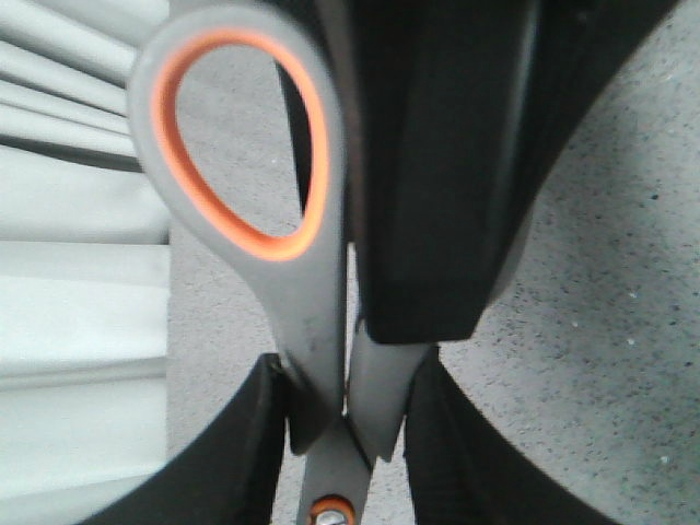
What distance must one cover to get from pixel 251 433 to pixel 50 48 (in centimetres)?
64.6

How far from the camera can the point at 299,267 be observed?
8.8 centimetres

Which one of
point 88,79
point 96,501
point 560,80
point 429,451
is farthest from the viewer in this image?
point 88,79

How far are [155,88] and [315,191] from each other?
27 mm

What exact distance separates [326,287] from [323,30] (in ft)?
0.134

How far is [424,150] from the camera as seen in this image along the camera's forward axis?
0.070 m

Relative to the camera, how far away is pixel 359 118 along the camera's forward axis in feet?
0.222

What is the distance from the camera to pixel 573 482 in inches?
11.34

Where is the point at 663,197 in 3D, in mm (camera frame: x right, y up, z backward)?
(163, 23, -284)

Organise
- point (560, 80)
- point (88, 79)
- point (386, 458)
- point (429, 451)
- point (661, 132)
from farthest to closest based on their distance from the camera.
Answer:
point (88, 79)
point (661, 132)
point (386, 458)
point (429, 451)
point (560, 80)

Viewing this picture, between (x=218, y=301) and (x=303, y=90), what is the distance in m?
0.483

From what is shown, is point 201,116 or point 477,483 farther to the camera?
point 201,116

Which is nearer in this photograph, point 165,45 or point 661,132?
point 165,45

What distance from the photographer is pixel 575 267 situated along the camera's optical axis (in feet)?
1.009

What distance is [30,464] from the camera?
457 mm

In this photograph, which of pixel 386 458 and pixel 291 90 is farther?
pixel 386 458

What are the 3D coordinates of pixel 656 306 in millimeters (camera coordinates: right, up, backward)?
(156, -34, -278)

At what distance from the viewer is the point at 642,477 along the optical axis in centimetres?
26.8

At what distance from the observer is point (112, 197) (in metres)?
0.634

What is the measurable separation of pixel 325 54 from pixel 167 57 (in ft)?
0.075

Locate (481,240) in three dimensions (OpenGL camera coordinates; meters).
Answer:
(0.019, 0.000, -0.079)

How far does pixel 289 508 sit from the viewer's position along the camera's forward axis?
0.441 meters

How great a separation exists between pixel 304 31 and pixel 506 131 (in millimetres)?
30
